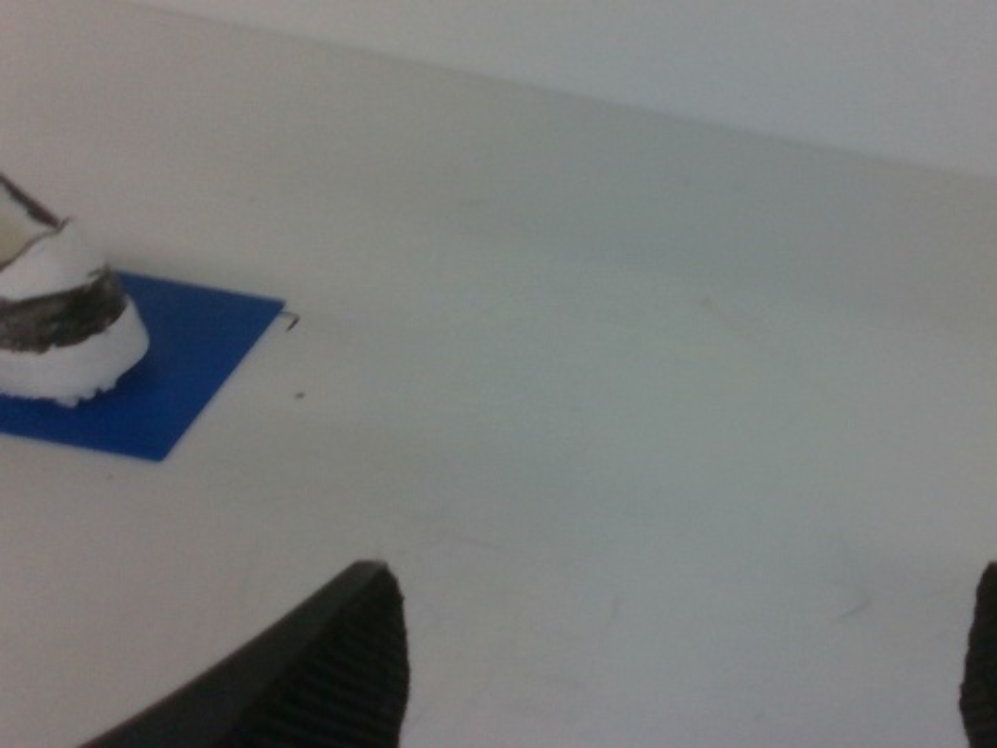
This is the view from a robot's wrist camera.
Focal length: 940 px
Say whether the arm needs to shift left or right to align with the shoe located at (63,335). Answer: left
Quick check: fingertips to the shoe located at (63,335), along the approach axis, how far? Use cm. Just the number. Answer: 20
